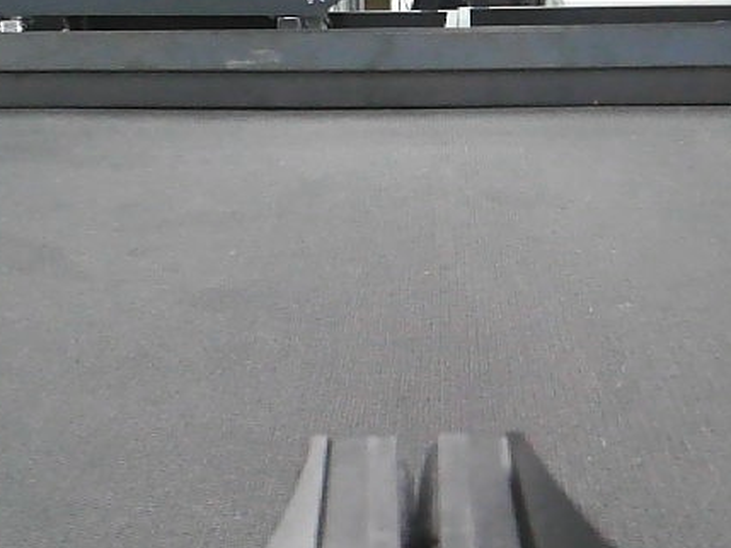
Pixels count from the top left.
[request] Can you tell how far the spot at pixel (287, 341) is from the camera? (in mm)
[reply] about 456mm
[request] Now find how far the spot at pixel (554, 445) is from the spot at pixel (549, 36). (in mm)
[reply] about 614mm
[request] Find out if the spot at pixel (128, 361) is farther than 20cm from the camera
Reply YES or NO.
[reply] YES
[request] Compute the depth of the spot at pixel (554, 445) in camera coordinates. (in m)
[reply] about 0.375m
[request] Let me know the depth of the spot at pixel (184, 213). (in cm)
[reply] about 64.4cm
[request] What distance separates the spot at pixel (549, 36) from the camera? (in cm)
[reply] about 88.1cm
